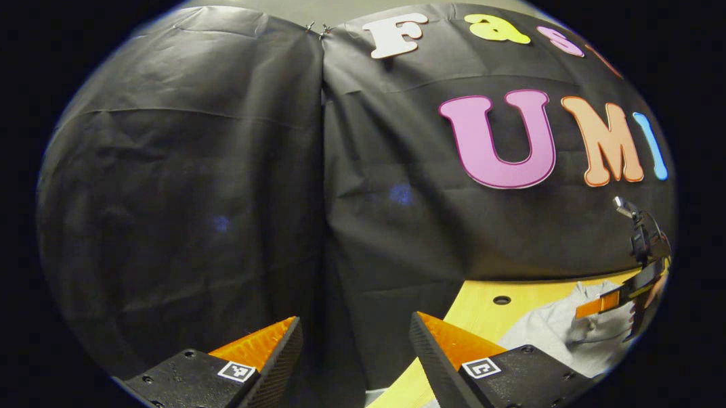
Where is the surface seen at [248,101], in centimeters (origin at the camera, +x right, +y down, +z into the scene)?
(-26.4, -28.7, 41.1)

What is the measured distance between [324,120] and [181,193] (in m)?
0.552

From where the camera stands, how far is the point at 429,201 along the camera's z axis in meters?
0.620

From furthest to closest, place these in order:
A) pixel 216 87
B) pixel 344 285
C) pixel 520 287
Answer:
pixel 344 285
pixel 520 287
pixel 216 87

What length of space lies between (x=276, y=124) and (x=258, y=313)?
49.8cm

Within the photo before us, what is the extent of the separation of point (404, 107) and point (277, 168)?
43.9 centimetres

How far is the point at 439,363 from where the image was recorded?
0.233ft

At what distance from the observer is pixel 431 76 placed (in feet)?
1.842

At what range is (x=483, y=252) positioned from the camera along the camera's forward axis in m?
0.570

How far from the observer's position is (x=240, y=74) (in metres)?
0.385

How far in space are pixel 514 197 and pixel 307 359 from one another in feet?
2.523

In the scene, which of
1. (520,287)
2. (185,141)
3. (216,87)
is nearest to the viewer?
(185,141)

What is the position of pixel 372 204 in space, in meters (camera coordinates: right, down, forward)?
(0.030, 0.002, 0.667)

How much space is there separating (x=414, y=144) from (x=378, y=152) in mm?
115

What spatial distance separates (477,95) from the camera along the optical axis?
50.1cm

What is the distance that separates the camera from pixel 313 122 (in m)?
0.624

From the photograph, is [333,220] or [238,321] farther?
[333,220]

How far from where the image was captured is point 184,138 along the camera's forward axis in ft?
0.918

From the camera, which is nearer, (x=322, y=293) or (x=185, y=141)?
(x=185, y=141)

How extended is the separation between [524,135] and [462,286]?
22.02 inches

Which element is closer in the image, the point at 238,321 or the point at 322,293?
the point at 238,321

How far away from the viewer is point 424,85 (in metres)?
0.579

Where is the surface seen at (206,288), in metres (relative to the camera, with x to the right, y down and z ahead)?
(-0.273, 0.161, 0.278)
